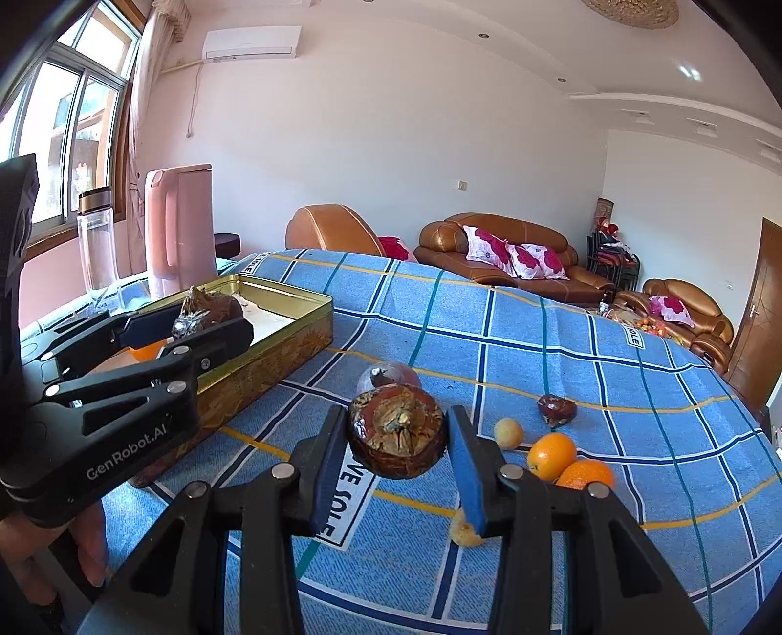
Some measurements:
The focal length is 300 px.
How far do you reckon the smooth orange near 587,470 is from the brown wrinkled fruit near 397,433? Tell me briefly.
The distance is about 5.7 inches.
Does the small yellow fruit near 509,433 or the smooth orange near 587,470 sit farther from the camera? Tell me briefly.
That would be the small yellow fruit.
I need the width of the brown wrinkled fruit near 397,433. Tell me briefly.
Maybe 1.4 inches.
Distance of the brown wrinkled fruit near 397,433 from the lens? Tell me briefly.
Roughly 4.0 inches.
